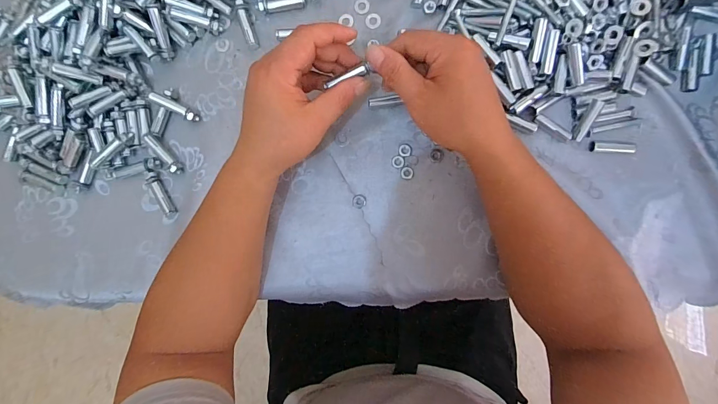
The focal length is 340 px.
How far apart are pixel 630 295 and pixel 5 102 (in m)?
0.63

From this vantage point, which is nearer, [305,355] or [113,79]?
[113,79]

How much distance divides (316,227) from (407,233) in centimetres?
9.8

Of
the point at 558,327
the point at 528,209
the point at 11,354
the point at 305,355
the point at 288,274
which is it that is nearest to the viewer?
the point at 528,209

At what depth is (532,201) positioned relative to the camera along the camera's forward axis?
27.3cm

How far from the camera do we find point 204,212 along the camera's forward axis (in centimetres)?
30.9

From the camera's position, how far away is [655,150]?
0.34 m

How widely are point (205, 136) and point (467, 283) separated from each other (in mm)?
328

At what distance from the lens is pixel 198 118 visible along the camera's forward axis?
0.38 metres

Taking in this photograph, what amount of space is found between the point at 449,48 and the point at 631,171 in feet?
0.78

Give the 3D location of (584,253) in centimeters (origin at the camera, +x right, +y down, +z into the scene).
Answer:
(18.3, 4.1, 27.6)

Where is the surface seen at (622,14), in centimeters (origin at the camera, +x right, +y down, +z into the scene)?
(25.1, -17.9, 32.4)

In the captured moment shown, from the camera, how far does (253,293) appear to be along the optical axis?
350 mm

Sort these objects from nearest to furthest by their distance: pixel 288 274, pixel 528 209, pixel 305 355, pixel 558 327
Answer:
pixel 528 209 < pixel 558 327 < pixel 288 274 < pixel 305 355

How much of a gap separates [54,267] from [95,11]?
287 millimetres

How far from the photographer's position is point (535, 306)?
31.5cm

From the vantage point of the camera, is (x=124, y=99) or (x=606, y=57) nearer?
(x=606, y=57)

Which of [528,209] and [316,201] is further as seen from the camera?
[316,201]

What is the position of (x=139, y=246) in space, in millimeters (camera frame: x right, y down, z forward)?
(-248, 50, 382)

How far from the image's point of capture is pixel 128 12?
353 millimetres

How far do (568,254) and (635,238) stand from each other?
0.12 meters

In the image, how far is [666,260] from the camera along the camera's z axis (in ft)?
1.11

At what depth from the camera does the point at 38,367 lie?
1.14 meters
